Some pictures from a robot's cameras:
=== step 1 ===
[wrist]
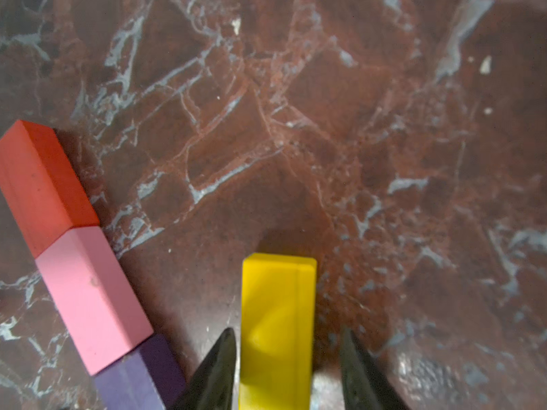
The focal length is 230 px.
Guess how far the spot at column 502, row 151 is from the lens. Looks like 0.081 m.
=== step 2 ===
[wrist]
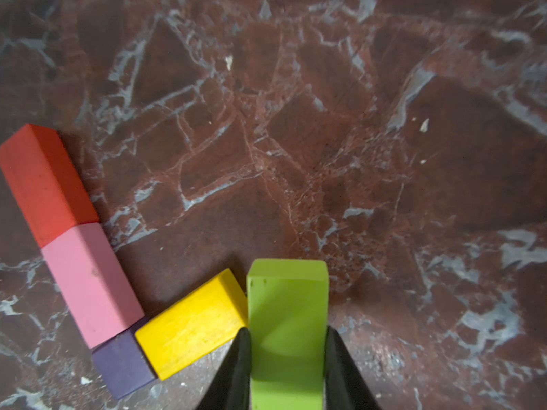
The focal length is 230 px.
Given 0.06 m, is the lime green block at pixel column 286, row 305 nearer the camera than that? No
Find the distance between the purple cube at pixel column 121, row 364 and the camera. Estimated at 0.132 m.
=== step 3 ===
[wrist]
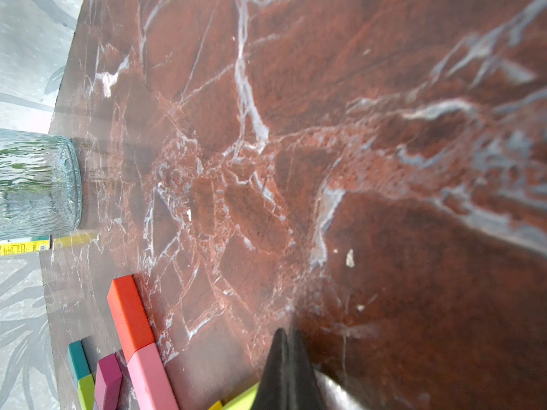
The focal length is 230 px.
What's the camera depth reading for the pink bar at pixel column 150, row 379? 0.174 m from the camera.
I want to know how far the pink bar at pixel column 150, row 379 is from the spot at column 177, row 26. I get 0.223 m.
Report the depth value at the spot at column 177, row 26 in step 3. Its depth is about 0.139 m.
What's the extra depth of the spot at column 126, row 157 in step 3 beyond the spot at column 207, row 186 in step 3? Just about 0.073 m.
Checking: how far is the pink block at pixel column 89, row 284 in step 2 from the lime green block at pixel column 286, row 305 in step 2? Around 0.116 m, point to point.
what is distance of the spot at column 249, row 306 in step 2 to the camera Looks like 0.088 m.
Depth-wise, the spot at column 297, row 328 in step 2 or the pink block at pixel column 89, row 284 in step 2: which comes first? The spot at column 297, row 328 in step 2, by the look of it.
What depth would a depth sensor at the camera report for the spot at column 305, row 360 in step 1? The depth is 0.087 m.
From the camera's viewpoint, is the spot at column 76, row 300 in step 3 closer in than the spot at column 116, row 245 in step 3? No
